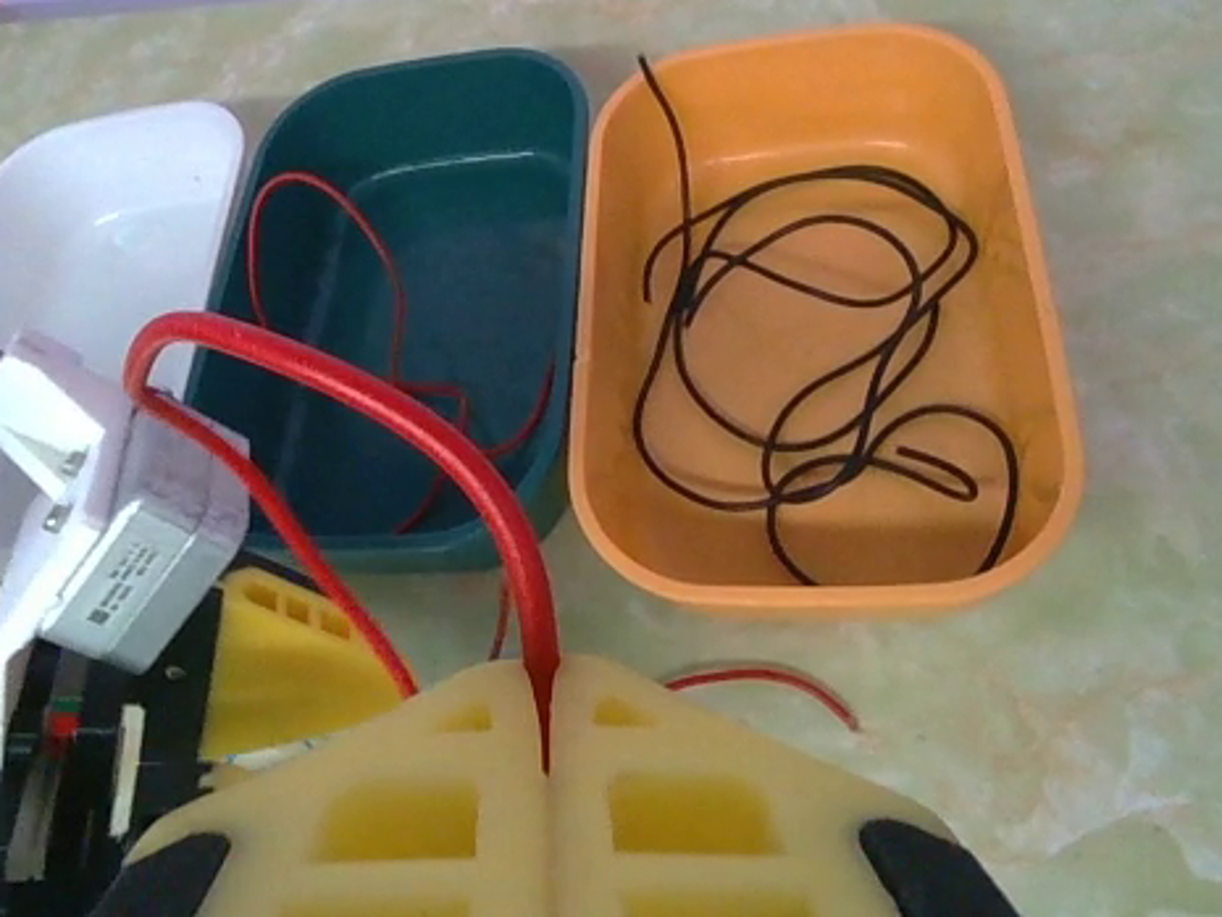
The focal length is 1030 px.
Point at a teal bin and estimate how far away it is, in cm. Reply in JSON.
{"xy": [455, 153], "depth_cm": 53.2}
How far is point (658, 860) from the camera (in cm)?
6.0
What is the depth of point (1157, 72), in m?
0.45
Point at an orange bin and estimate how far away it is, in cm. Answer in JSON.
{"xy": [889, 95], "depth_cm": 44.4}
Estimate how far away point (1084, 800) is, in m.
0.32
